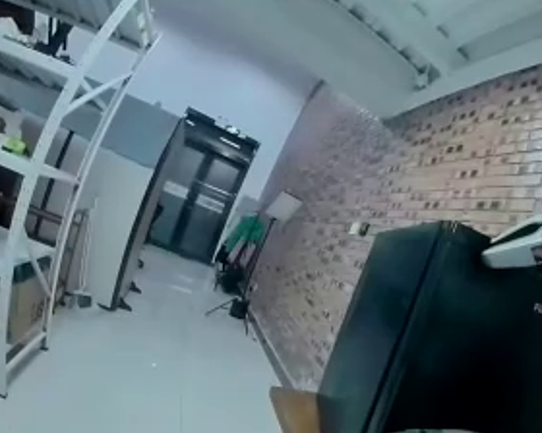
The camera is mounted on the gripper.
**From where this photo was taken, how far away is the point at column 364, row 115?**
3.1 meters.

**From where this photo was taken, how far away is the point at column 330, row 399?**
0.6 meters.

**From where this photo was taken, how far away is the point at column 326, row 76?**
2.4 meters.

